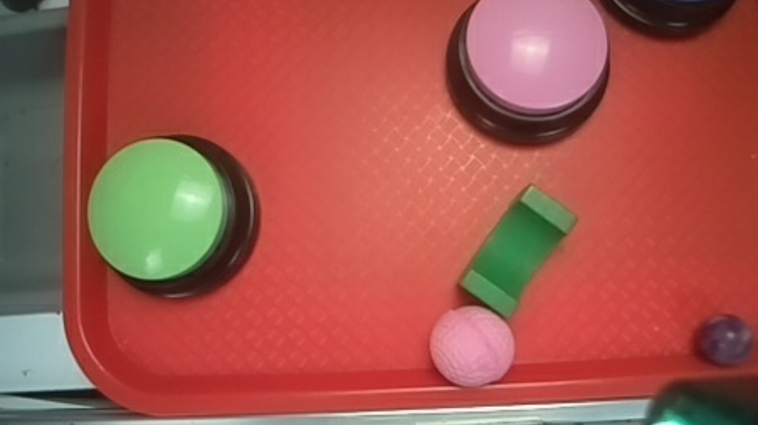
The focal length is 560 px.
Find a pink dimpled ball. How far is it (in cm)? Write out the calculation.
Position in the image: (473, 345)
Endpoints: (472, 306), (472, 387)
Apparent span = 387 - 306 = 81 px
Physical span ~ 4.0 cm
Depth = focal length * physical span / apparent span = 560 * 4.0 / 81 = 27.7 cm
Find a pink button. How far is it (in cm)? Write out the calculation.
Position in the image: (533, 46)
Endpoints: (466, 45), (607, 45)
Apparent span = 607 - 466 = 141 px
Physical span ~ 7.1 cm
Depth = focal length * physical span / apparent span = 560 * 7.1 / 141 = 28.2 cm
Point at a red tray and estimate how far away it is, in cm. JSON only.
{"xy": [330, 46], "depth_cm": 30.5}
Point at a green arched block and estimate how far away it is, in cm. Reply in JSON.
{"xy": [520, 254], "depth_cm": 28.4}
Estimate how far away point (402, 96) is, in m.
0.305
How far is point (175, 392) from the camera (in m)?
0.283
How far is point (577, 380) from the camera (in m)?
0.282
